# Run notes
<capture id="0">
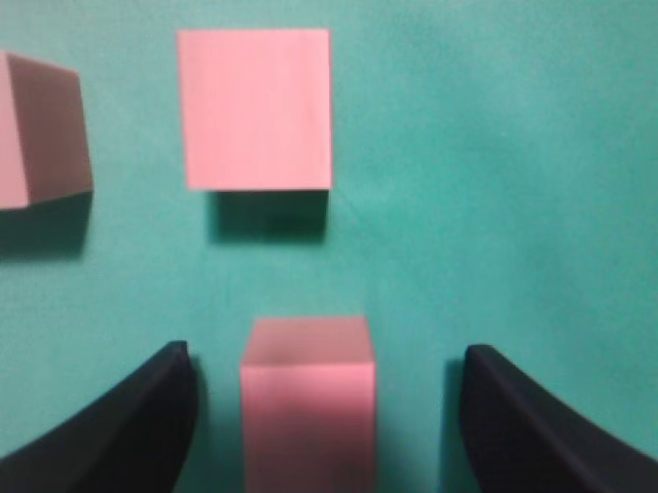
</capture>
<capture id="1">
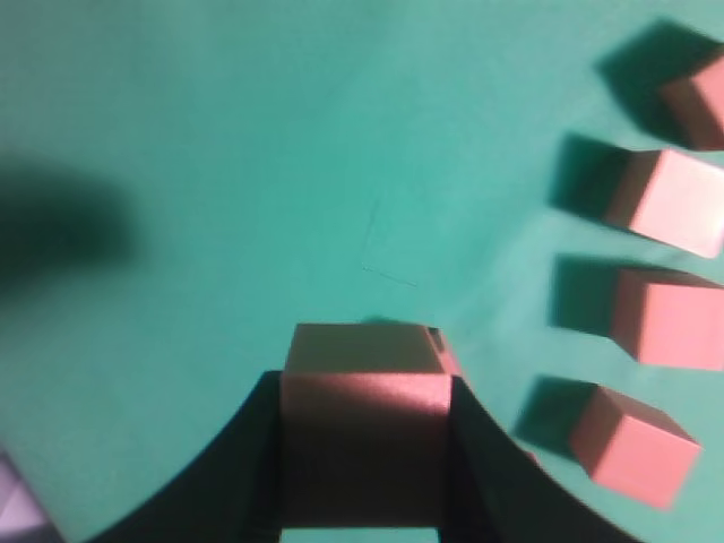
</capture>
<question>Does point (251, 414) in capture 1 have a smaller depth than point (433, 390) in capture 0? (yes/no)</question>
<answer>Yes.</answer>
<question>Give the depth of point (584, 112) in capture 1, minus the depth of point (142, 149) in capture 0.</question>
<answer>0.10 m.</answer>
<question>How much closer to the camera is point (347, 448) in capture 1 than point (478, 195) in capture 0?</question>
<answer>0.03 m.</answer>
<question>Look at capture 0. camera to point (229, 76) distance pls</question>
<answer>0.09 m.</answer>
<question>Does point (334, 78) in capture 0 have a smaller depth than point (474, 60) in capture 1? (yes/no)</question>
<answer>Yes.</answer>
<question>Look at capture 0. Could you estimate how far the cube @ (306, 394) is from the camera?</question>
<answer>0.10 m.</answer>
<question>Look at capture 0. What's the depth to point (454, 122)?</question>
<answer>0.12 m.</answer>
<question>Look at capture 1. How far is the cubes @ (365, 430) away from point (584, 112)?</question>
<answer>0.17 m.</answer>
